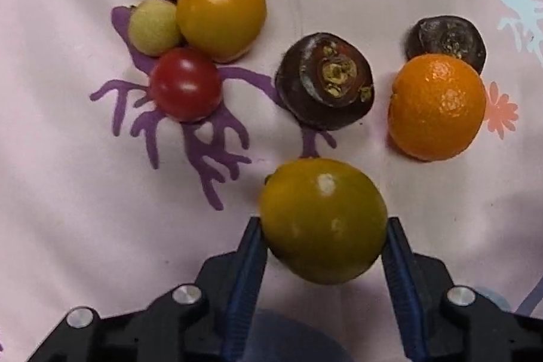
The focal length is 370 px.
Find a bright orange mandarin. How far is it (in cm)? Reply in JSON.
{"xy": [436, 106], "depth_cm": 14.2}
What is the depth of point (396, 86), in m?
0.154
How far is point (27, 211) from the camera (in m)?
0.123
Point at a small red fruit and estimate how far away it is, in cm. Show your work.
Pixel: (186, 84)
Endpoints: (168, 117), (205, 55)
Size in the image = sqrt((205 - 168)^2 + (117 - 55)^2) = 72 px
Real size: about 2.9 cm
Distance from the camera = focal length * real size / size in the image = 370 * 2.9 / 72 = 14.9 cm
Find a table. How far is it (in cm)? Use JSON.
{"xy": [24, 172], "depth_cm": 12.8}
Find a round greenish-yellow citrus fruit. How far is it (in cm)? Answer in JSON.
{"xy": [323, 220], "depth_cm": 10.0}
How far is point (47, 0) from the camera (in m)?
0.153
